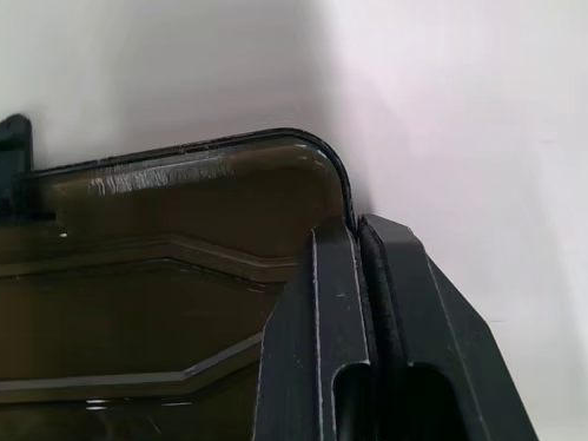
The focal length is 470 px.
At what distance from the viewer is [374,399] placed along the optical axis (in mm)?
62

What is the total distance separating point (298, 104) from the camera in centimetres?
11.2

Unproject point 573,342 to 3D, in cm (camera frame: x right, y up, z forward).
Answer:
(6.1, -2.6, 10.2)

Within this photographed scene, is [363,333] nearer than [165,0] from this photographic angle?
Yes

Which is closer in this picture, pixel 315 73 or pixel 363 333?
pixel 363 333

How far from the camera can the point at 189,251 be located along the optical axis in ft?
0.34

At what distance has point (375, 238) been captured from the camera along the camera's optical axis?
7.9cm

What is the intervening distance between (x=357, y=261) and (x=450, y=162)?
44 millimetres

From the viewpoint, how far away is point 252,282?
10.1 centimetres

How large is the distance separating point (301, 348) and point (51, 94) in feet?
0.36

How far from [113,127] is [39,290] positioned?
4.6 cm

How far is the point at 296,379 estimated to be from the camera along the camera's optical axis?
5.8 cm

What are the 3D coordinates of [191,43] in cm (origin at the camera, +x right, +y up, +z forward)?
(-2.7, 4.6, 11.9)

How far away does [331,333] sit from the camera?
0.06 metres

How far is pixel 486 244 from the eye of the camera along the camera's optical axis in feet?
0.34

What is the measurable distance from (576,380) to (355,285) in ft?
0.22

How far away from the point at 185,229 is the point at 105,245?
0.02 m

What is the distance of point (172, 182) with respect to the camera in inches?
4.10

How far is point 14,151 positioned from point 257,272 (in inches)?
2.98

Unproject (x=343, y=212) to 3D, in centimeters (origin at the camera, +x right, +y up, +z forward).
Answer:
(1.1, 0.2, 10.1)

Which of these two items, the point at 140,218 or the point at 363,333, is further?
the point at 140,218
